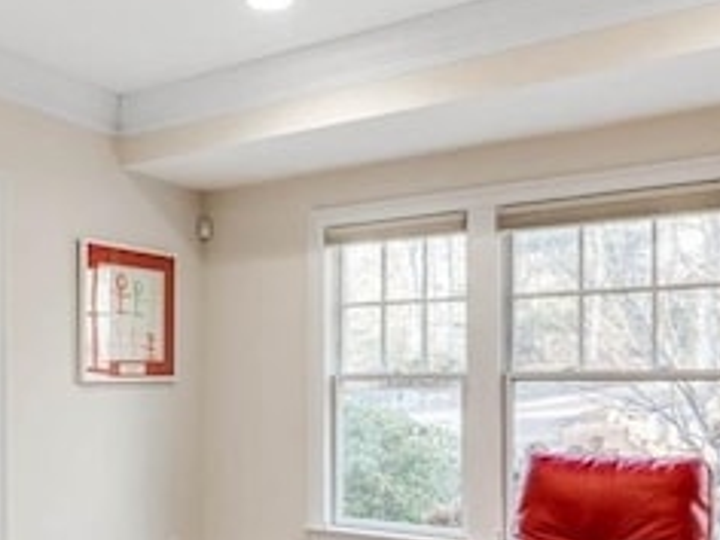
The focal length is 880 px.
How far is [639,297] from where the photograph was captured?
12.2ft

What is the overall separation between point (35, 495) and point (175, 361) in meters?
1.11

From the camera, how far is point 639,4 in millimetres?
3058

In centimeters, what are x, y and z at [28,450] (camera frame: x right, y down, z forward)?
(-138, 75, 344)

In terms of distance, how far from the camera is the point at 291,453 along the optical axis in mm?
4286

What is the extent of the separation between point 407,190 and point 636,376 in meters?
1.29

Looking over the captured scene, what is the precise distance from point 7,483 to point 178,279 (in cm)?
146

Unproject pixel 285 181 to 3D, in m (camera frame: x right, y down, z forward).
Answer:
(-0.40, -0.42, 4.47)

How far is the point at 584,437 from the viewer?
374 centimetres

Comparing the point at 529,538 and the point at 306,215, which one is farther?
the point at 306,215

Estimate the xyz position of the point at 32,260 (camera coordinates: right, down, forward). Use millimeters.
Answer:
(-1370, -35, 3545)

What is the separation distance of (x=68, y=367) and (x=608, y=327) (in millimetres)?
2266

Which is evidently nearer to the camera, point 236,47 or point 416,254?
point 236,47

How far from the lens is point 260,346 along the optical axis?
4444mm

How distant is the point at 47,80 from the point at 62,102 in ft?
0.39

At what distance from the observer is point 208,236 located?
4637 mm

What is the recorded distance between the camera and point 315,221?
437 centimetres

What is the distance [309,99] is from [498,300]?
1.18 metres

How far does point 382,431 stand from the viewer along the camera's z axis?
4.19 metres

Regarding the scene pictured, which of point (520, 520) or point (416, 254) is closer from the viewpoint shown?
point (520, 520)

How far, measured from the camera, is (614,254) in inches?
149
